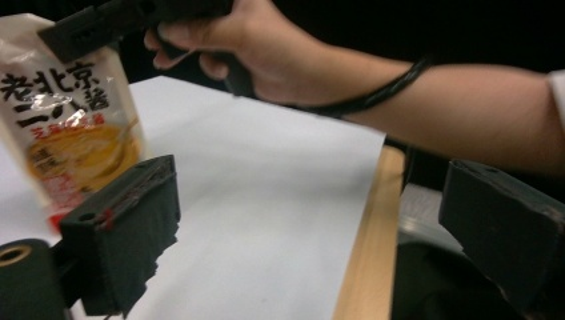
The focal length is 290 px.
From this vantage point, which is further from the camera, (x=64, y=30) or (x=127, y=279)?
(x=64, y=30)

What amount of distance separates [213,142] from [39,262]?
0.370 metres

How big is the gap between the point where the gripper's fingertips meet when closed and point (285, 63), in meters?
0.146

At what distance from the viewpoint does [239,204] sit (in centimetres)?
30.4

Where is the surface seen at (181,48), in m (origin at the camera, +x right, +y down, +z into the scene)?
(-0.081, -0.090, 0.231)

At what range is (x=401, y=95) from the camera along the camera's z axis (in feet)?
0.817

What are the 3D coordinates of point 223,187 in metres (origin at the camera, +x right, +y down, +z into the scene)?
(-0.067, 0.030, 0.327)

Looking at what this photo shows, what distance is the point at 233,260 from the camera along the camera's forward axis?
241 mm

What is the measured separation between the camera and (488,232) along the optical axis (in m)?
0.078

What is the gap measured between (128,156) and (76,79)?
0.068 metres

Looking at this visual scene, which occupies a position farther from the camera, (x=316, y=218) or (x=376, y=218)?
(x=376, y=218)

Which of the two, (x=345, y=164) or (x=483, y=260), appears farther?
(x=345, y=164)

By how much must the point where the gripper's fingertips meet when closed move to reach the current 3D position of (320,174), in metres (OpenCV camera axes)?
(0.039, 0.010, 0.263)

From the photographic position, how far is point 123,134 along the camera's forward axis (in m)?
0.235

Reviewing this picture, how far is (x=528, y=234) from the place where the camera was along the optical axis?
67mm

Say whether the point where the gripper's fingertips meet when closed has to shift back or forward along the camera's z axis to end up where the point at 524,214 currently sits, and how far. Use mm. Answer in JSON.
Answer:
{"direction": "back", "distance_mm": 46}

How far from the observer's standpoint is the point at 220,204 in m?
0.300

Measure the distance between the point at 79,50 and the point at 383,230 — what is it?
0.321 meters

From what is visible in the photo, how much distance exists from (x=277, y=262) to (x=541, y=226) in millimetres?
204

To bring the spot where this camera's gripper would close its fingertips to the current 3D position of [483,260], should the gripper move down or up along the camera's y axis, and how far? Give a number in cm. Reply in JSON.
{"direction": "down", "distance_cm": 2.0}

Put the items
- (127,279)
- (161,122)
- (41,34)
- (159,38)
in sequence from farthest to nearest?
(161,122) > (159,38) > (41,34) > (127,279)

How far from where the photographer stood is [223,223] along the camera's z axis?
27.8 cm

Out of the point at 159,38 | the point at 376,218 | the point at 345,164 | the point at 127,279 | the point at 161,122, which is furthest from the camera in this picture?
the point at 161,122

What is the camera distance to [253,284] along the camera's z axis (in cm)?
22.3

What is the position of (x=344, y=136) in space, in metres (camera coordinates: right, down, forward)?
(0.104, -0.040, 0.488)

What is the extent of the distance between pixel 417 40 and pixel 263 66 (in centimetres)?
84.8
